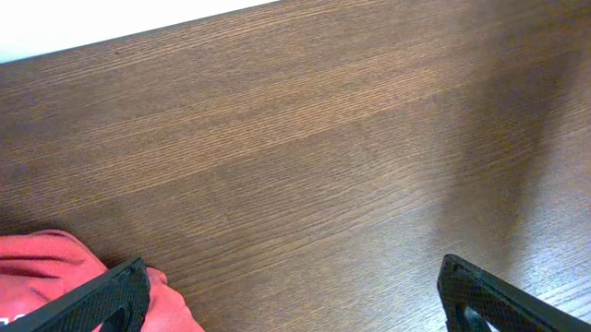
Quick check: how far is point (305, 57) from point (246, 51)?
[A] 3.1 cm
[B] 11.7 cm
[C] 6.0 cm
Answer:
C
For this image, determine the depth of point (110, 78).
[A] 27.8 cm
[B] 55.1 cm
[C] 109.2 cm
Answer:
A
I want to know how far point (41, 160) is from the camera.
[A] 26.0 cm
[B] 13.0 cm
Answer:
A
